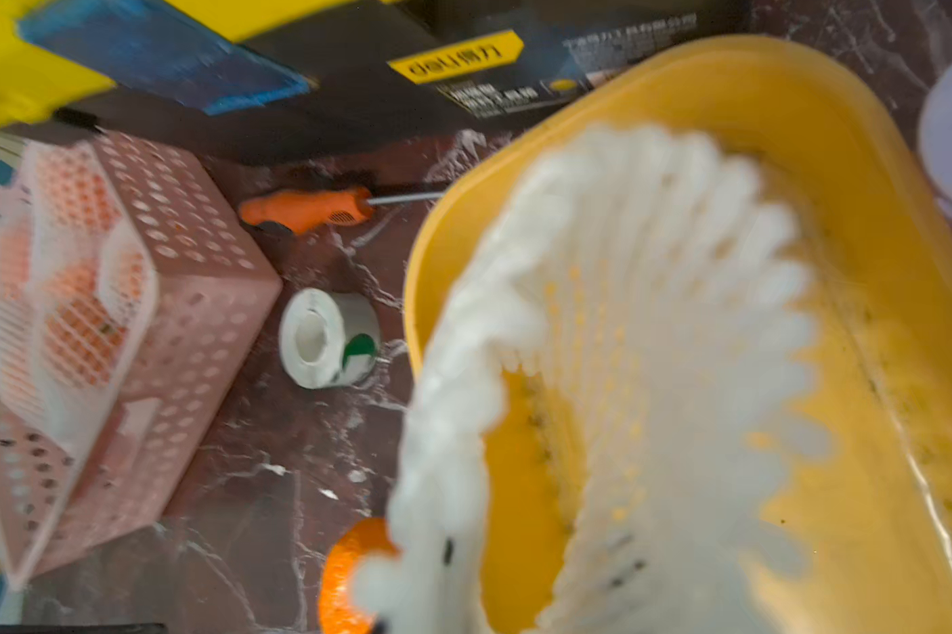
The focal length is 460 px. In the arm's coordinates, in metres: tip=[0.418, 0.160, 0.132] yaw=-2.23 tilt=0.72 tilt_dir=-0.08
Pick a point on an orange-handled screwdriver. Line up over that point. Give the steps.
Orange-handled screwdriver: pixel (300, 210)
Where the gripper would land: (650, 449)
Gap right in the image ≈ -0.201 m
Gap up in the image ≈ 0.117 m
Image right, in the arm's axes = (cos(yaw), sin(yaw)) = (cos(-2.23), sin(-2.23)) = (-0.612, -0.790)
Image up, in the arm's axes = (-sin(yaw), cos(yaw)) = (0.790, -0.612)
Move = gap right * image right + gap up * image up = -0.201 * (-0.612, -0.790) + 0.117 * (0.790, -0.612) = (0.215, 0.087) m
Target = tip + move = (0.418, 0.160) + (0.215, 0.087) = (0.633, 0.247) m
Distance to move = sqrt(0.215^2 + 0.087^2) = 0.232 m
Lined up to begin with (within 0.02 m)? 0.232 >= 0.02, so no
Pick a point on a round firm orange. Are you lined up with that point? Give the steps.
Round firm orange: pixel (346, 625)
Where the gripper would land: (650, 449)
Gap right in the image ≈ -0.137 m
Gap up in the image ≈ -0.082 m
Image right, in the arm's axes = (cos(yaw), sin(yaw)) = (cos(-2.23), sin(-2.23)) = (-0.612, -0.790)
Image up, in the arm's axes = (-sin(yaw), cos(yaw)) = (0.790, -0.612)
Move = gap right * image right + gap up * image up = -0.137 * (-0.612, -0.790) + (-0.082) * (0.790, -0.612) = (0.019, 0.158) m
Target = tip + move = (0.418, 0.160) + (0.019, 0.158) = (0.437, 0.318) m
Distance to move = sqrt(0.019^2 + 0.158^2) = 0.159 m
Lined up (within 0.02 m)? 0.159 >= 0.02, so no
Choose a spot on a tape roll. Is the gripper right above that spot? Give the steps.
Tape roll: pixel (328, 323)
Where the gripper would land: (650, 449)
Gap right in the image ≈ -0.171 m
Gap up in the image ≈ 0.053 m
Image right, in the arm's axes = (cos(yaw), sin(yaw)) = (cos(-2.23), sin(-2.23)) = (-0.612, -0.790)
Image up, in the arm's axes = (-sin(yaw), cos(yaw)) = (0.790, -0.612)
Move = gap right * image right + gap up * image up = -0.171 * (-0.612, -0.790) + 0.053 * (0.790, -0.612) = (0.147, 0.103) m
Target = tip + move = (0.418, 0.160) + (0.147, 0.103) = (0.565, 0.263) m
Distance to move = sqrt(0.147^2 + 0.103^2) = 0.179 m
Lined up (within 0.02 m)? 0.179 >= 0.02, so no
